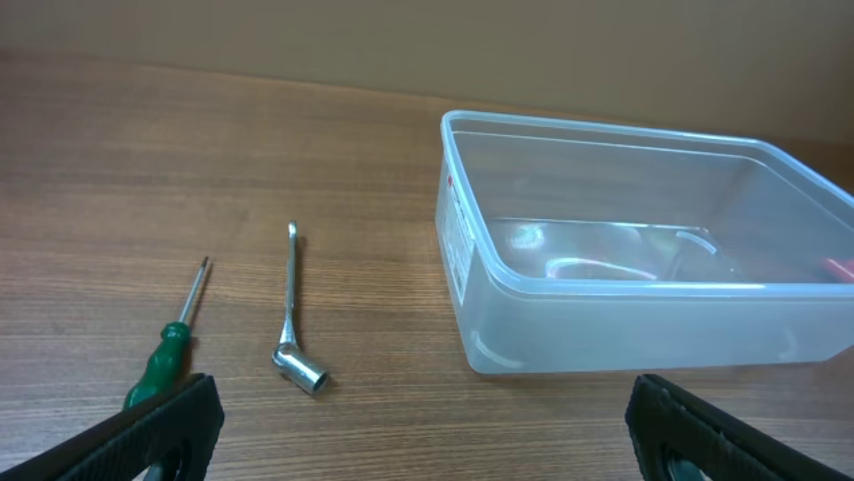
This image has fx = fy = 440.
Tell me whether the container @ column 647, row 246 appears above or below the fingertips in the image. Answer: Above.
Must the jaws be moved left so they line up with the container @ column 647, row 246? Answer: No.
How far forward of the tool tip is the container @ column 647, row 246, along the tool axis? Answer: Approximately 11.8 inches.
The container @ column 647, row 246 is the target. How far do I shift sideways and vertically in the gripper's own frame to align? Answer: Right 8.3 inches, down 4.5 inches.
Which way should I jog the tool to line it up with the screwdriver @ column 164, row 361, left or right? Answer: Left.
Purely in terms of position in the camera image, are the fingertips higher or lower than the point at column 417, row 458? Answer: Higher.
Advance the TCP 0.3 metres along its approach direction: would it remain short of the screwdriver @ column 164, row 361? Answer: No.
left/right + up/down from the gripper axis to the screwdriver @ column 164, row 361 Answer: Left 5.8 inches, down 3.7 inches.
